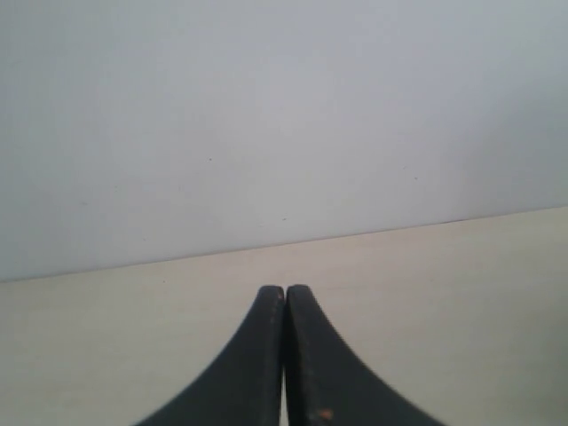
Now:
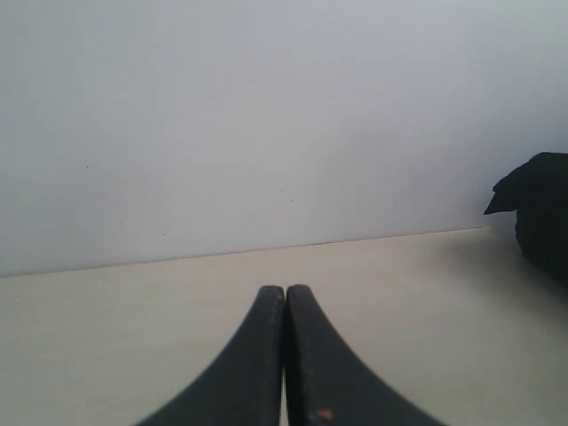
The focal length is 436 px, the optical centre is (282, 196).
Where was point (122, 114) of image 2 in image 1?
[243, 105]
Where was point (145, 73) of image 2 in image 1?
[261, 62]
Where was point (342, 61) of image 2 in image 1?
[476, 18]
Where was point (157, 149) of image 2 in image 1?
[277, 137]
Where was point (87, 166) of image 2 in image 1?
[214, 159]
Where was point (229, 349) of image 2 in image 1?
on the gripper
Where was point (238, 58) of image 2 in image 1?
[355, 32]
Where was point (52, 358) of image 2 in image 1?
[202, 345]
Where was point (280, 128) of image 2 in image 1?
[404, 102]
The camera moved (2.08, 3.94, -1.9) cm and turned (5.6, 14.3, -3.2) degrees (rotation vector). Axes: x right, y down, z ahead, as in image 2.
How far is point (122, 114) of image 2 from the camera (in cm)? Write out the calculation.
Match in image 1: (243, 105)
Lens distortion: small
With the camera's turn undone = (243, 105) rotated by (-5.6, -14.3, 3.2) degrees = (134, 140)
Parallax in y = 140 − 114 = 26 px
Pixels from centre = 140 − 196 = -56 px
Depth = (focal length × move down − pixels from centre × move ahead) ÷ parallax = (436 × 3.94 − (-56) × (-1.9)) ÷ 26 = (1717.84 − 106.4) ÷ 26 = 1611.44 ÷ 26 = 62.0 cm
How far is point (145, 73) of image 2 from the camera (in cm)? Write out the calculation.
Match in image 1: (261, 62)
Lens distortion: small
With the camera's turn undone = (261, 62) rotated by (-5.6, -14.3, 3.2) degrees = (157, 99)
Parallax in y = 99 − 73 = 26 px
Pixels from centre = 99 − 196 = -97 px
Depth = (focal length × move down − pixels from centre × move ahead) ÷ parallax = (436 × 3.94 − (-97) × (-1.9)) ÷ 26 = (1717.84 − 184.3) ÷ 26 = 1533.54 ÷ 26 = 59.0 cm
